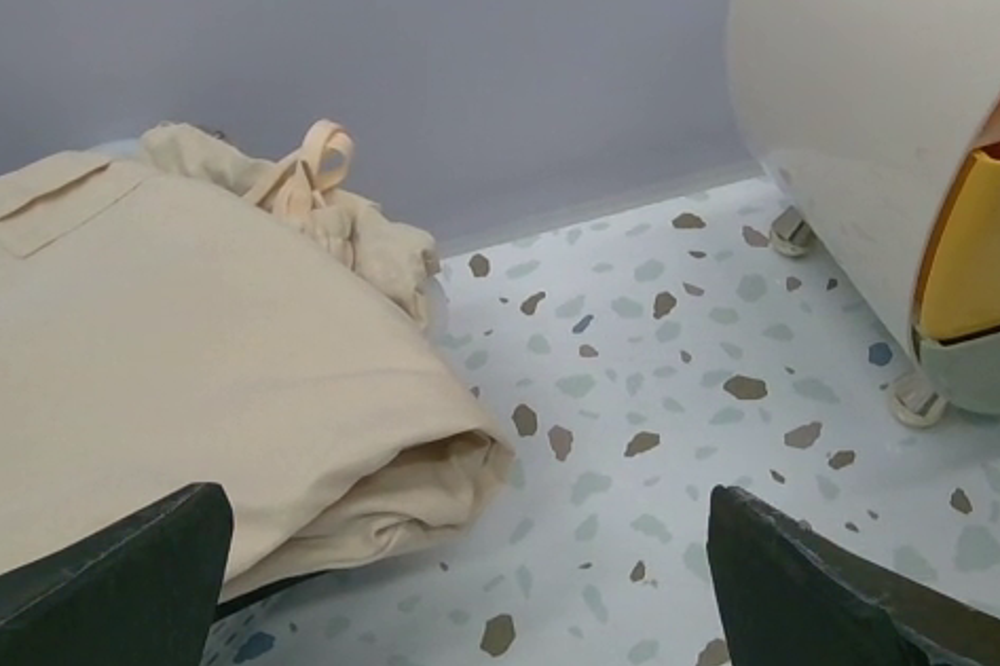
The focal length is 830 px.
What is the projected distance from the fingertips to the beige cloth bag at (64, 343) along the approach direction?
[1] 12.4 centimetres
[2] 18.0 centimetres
1
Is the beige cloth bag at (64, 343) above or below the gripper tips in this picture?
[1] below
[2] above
2
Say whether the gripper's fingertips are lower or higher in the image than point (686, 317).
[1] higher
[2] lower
2
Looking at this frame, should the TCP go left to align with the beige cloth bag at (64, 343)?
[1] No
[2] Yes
2
